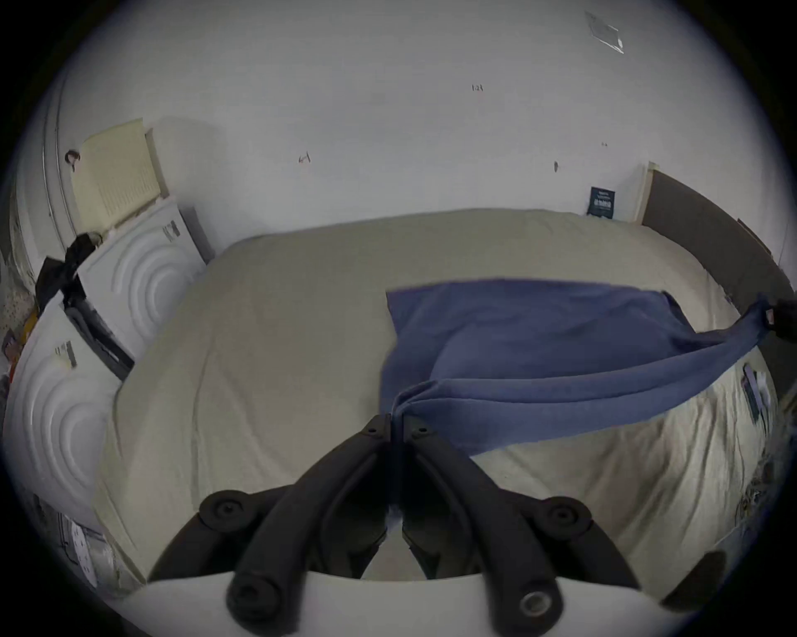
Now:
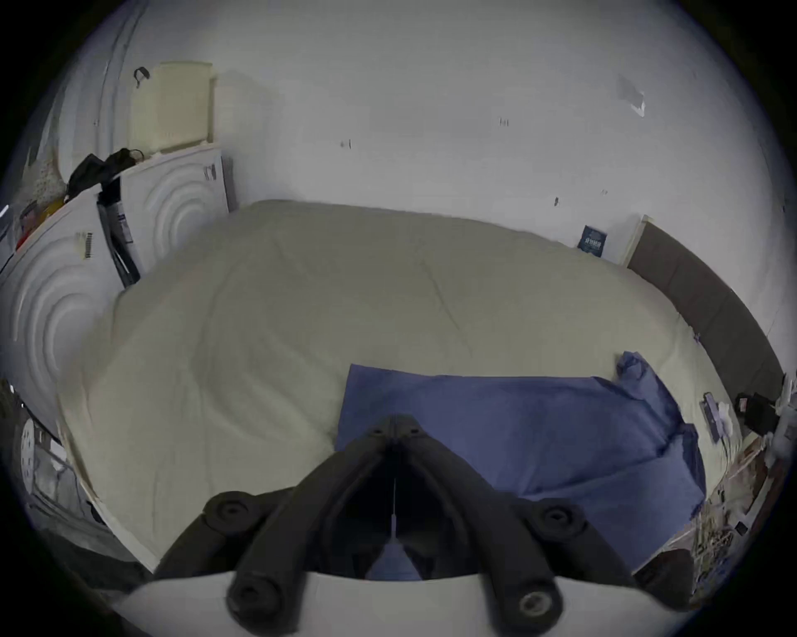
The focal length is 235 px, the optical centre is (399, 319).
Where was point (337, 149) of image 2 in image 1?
[297, 168]
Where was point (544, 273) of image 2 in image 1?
[568, 267]
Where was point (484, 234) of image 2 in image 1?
[486, 227]
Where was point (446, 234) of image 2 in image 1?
[442, 240]
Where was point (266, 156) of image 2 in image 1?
[226, 196]
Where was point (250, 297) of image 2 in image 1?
[229, 400]
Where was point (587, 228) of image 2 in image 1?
[593, 189]
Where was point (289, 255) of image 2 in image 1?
[263, 325]
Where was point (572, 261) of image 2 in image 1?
[590, 237]
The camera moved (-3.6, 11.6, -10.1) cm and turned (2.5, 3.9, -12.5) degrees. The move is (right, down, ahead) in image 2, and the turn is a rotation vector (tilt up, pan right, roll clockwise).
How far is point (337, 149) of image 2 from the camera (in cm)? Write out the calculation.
In image 1: (297, 168)
Lens distortion: too large to triangulate
Estimated depth ≈ 81.9 cm
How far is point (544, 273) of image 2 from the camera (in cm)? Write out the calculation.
In image 1: (568, 267)
Lens distortion: too large to triangulate
Estimated depth ≈ 58.1 cm
